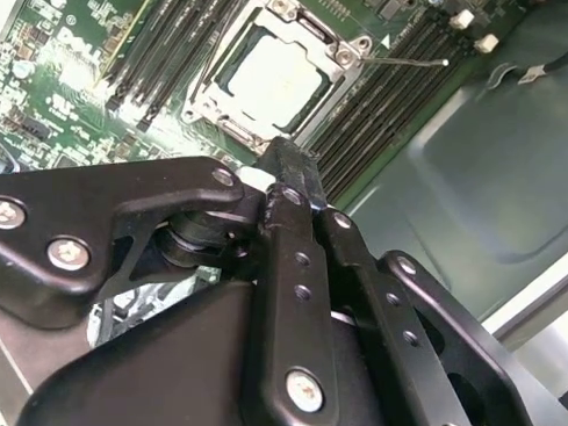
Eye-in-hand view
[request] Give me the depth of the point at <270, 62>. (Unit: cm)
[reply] Roughly 25.6 cm from the viewpoint.
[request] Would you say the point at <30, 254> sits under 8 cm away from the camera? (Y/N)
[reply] Y
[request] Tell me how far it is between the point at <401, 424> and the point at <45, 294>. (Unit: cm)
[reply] I'd say 5.6 cm.
